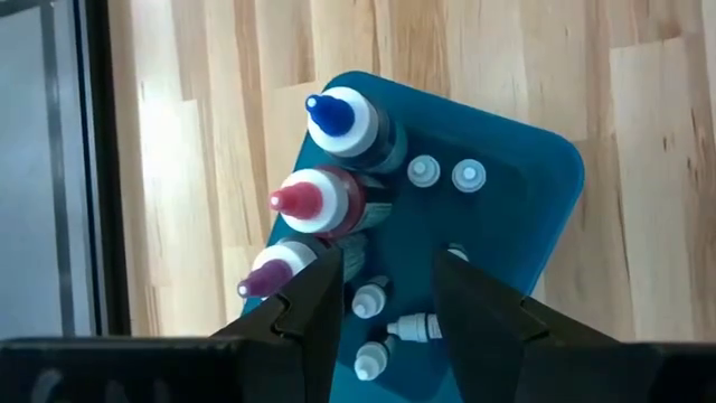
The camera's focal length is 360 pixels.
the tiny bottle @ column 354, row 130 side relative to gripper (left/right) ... Left
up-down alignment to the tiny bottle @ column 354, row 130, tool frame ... Up by 3 centimetres
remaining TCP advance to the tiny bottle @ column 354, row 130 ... 5 centimetres
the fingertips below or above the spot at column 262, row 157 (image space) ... Below
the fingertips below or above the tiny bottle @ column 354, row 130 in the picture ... Below
